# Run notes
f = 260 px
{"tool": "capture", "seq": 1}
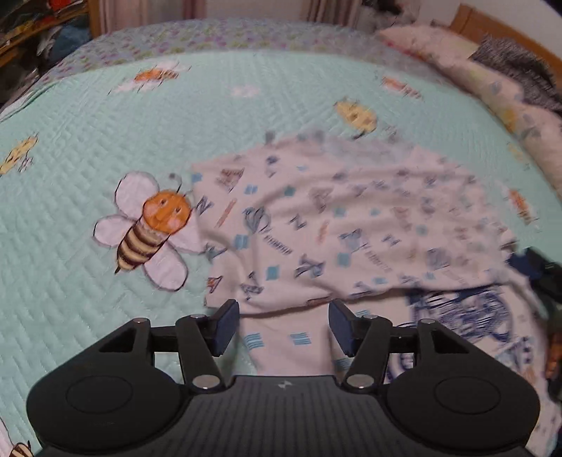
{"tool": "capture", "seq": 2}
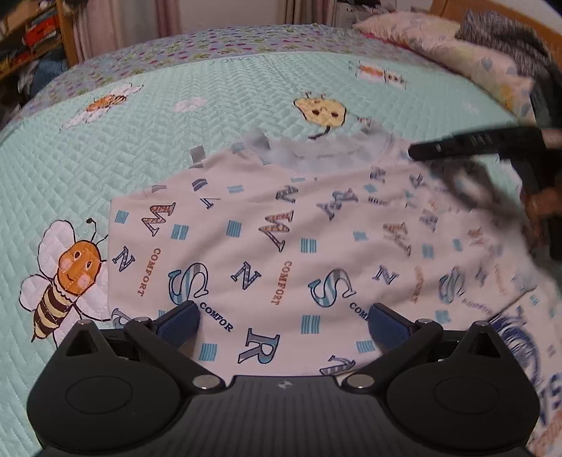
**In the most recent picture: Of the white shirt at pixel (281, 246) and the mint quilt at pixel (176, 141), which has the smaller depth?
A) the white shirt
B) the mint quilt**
A) the white shirt

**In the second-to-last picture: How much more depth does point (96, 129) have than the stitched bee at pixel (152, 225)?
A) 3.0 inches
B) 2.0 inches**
A) 3.0 inches

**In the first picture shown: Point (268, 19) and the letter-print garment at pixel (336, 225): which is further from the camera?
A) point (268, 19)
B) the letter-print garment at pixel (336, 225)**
A) point (268, 19)

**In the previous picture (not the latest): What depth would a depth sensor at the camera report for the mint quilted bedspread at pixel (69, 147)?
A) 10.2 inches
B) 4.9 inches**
A) 10.2 inches

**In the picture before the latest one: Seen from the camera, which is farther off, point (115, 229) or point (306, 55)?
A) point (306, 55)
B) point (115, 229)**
A) point (306, 55)

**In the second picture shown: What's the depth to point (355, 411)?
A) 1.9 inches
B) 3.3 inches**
A) 1.9 inches

